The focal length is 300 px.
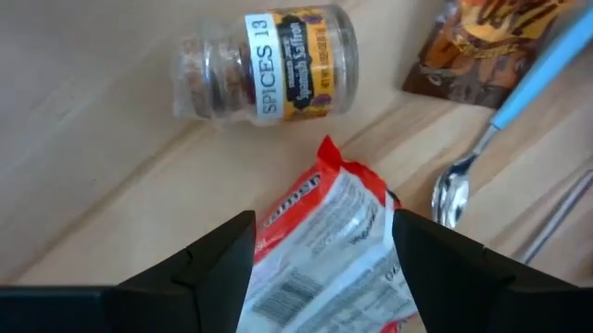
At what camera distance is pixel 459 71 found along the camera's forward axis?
14.9 centimetres

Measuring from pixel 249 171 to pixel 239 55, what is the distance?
0.216ft

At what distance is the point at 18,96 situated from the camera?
0.113 meters

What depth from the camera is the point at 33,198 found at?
0.126 m

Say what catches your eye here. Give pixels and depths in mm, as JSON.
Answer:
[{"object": "spice jar", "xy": [270, 63], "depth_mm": 92}, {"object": "red-and-white food packet", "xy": [324, 250], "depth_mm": 135}, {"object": "blue-handled spoon", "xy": [515, 104], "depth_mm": 163}]

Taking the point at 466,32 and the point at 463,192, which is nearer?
the point at 466,32

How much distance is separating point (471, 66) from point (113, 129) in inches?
6.68

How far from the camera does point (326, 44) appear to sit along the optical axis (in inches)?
3.77

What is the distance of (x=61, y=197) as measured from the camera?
0.129 metres

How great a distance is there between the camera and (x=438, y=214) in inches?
6.54

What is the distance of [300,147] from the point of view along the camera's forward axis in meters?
0.148

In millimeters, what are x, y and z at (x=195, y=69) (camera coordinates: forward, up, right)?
(92, 31, -32)

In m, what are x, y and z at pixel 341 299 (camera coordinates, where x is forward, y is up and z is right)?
(0.146, -0.064, 0.021)

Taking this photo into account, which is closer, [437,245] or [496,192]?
[437,245]

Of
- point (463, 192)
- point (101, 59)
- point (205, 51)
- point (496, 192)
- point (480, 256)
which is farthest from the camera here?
point (496, 192)

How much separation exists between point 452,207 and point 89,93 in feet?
0.595

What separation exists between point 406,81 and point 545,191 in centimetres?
14.2

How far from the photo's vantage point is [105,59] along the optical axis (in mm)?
116
